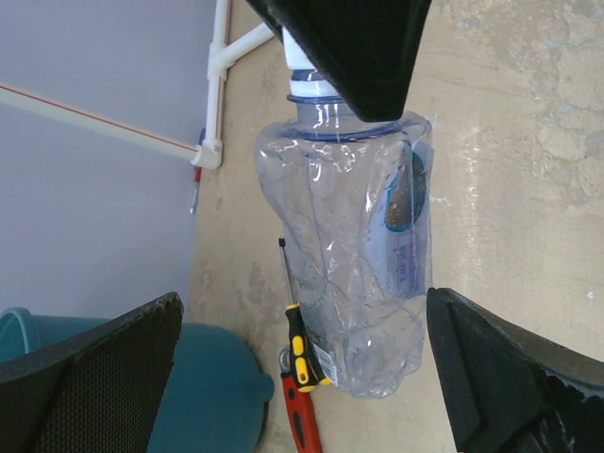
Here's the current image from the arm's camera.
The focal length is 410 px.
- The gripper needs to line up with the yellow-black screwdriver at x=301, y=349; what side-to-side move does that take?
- Approximately 2.7 cm to the left.
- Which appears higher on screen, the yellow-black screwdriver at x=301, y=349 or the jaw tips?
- In the image, the jaw tips appear higher than the yellow-black screwdriver at x=301, y=349.
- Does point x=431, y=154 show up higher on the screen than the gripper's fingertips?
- Yes.
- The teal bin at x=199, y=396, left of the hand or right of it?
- Easy: left.
